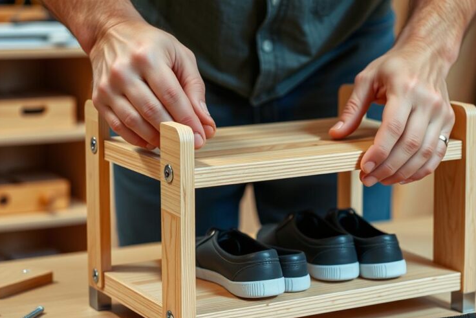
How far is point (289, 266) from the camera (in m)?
1.742
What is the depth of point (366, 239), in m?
1.794
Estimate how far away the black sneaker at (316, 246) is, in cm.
178.7
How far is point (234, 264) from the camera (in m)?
1.718
